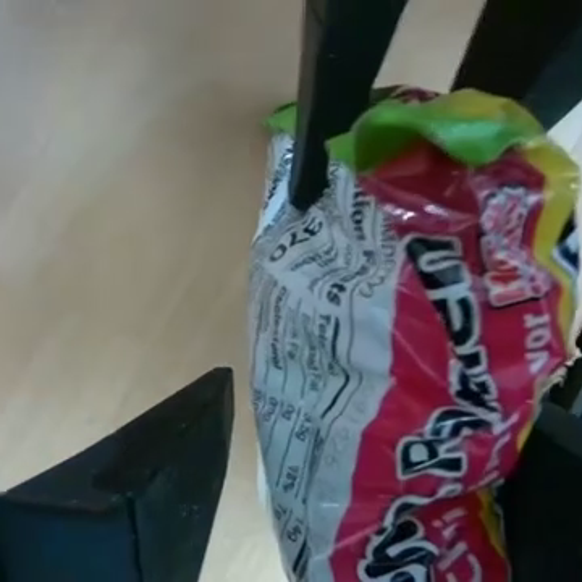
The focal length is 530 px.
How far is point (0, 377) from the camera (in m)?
0.128
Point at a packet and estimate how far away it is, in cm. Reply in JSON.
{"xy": [414, 277], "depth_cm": 6.5}
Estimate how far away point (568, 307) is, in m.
0.068
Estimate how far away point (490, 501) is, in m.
0.073
